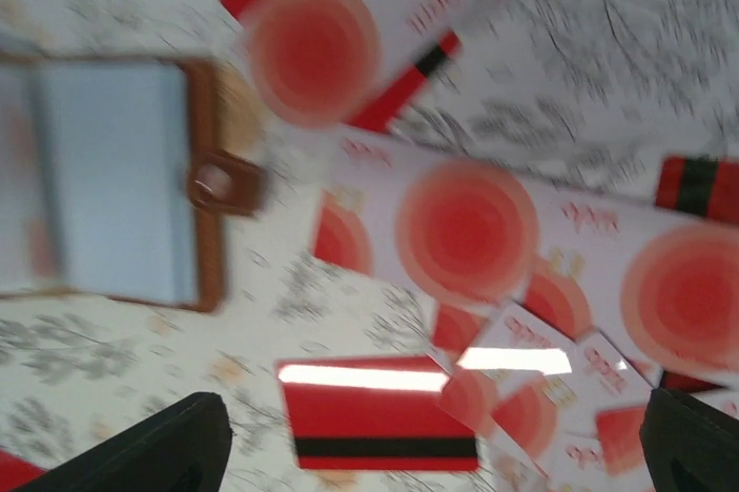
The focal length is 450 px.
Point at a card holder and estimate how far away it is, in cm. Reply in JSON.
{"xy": [223, 184], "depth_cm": 17.5}
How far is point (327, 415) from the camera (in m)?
0.199
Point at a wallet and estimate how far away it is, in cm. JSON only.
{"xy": [115, 184], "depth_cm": 18.6}
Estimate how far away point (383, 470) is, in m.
0.199
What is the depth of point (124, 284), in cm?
19.4
